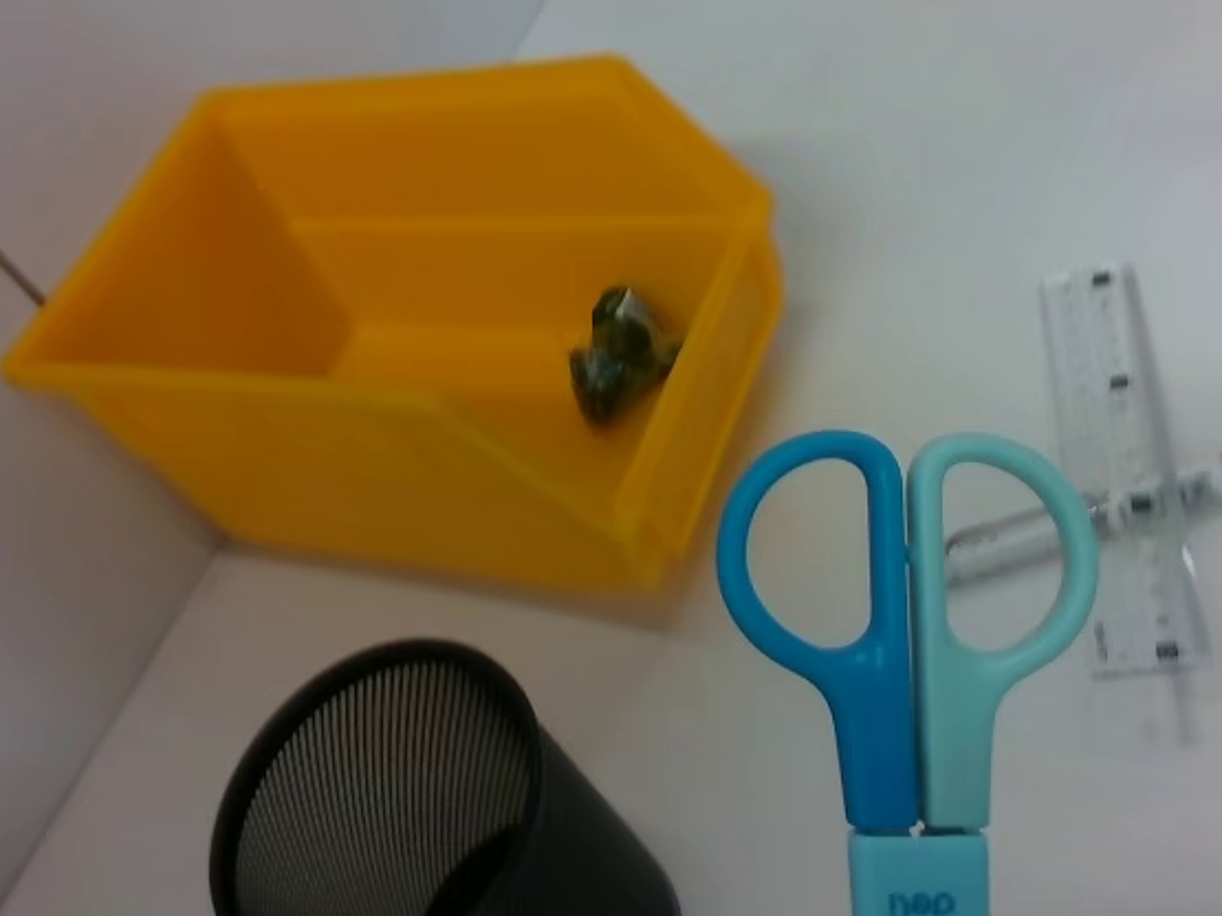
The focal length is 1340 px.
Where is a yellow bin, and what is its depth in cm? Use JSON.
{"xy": [324, 320], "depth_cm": 55.8}
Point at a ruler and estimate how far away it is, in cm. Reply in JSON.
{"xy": [1117, 448], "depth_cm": 40.3}
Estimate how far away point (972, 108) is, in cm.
52.3
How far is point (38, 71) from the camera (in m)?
0.451
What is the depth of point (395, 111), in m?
0.463
